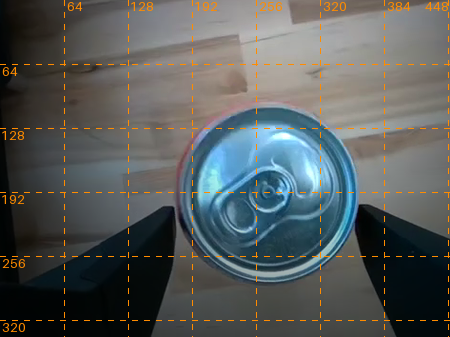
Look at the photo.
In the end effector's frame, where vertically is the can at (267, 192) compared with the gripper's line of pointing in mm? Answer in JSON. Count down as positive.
{"down_mm": -12}
